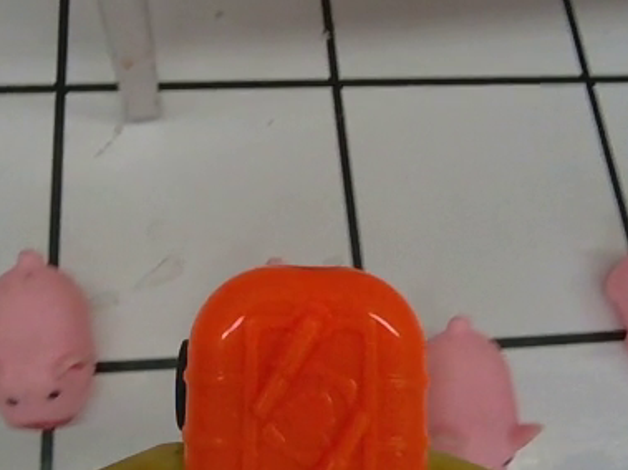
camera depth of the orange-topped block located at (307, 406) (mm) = 69
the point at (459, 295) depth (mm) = 223
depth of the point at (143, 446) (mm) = 192
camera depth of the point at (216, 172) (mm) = 226
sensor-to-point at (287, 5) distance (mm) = 254
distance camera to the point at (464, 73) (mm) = 255
